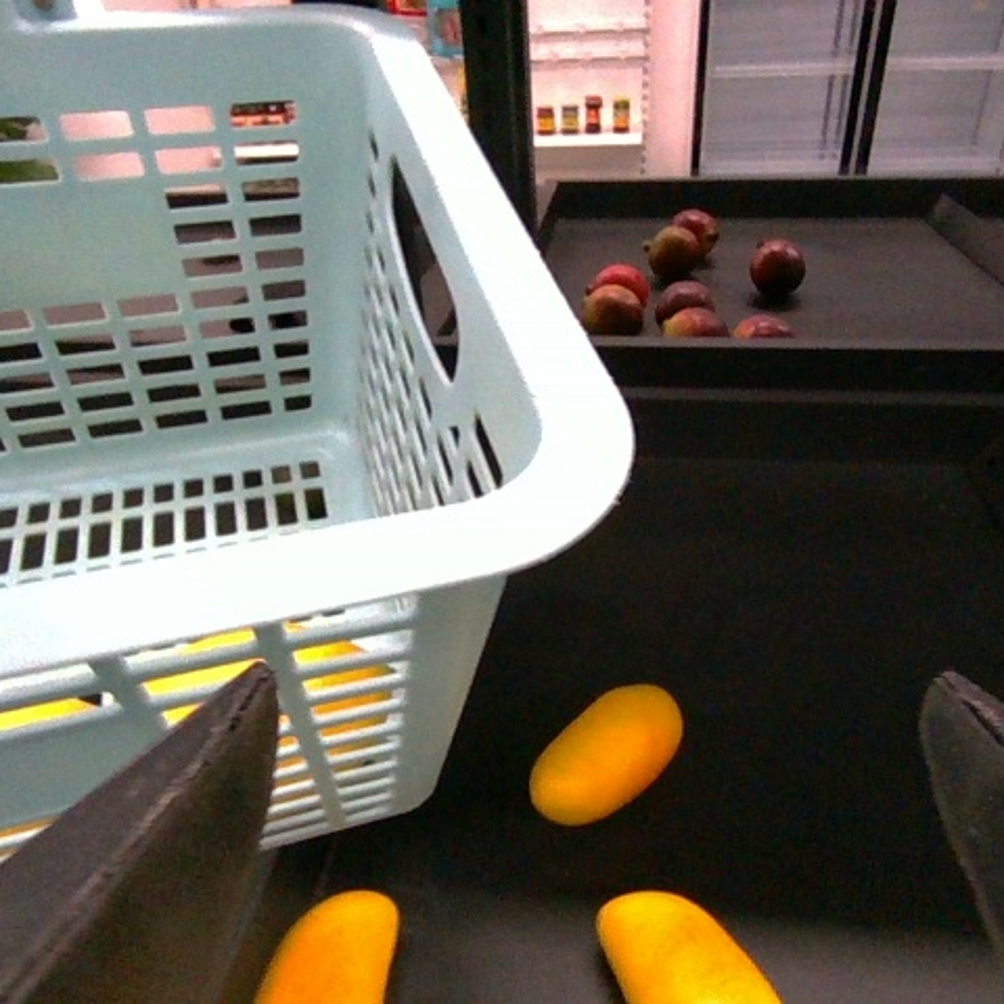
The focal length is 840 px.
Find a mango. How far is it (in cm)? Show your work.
Pixel: (618, 747)
Edges: (547, 816), (669, 695)
Size in pixels = √((669 − 547)² + (816 − 695)²) = 172 px
Real size ≈ 11.2 cm
Depth = focal length × real size / size in pixels = 840 × 11.2 / 172 = 54.7 cm
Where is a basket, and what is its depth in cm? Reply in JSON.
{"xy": [176, 448], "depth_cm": 39.7}
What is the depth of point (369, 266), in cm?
34.0
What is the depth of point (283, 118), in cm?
33.2
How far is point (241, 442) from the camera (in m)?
0.404
